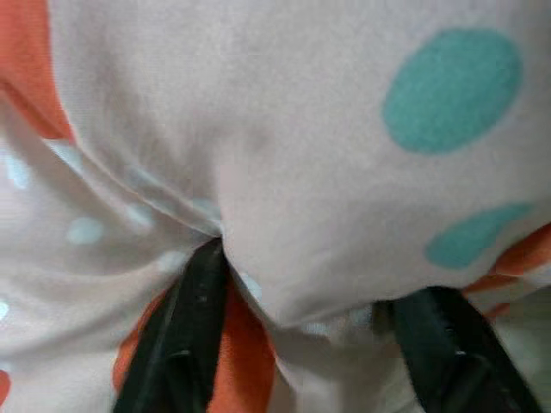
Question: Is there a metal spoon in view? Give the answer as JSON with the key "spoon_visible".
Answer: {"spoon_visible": false}

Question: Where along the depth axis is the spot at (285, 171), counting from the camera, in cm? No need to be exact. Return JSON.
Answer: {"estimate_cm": 6}

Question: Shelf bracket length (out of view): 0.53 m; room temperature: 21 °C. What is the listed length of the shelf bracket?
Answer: 0.53 m

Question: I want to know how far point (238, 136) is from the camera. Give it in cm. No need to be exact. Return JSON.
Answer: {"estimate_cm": 6}

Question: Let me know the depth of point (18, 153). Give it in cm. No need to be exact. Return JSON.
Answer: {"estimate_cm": 8}

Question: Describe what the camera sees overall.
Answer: The view is filled with soft, pale cloth printed with teal, orange and light blue shapes. Two black gripper fingers reach in from the bottom edge and press into the folds. The picture is a close-up and somewhat blurry.

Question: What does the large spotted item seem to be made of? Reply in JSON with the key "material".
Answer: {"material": "fabric"}

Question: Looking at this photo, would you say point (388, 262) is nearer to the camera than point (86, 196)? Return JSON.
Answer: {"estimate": true}

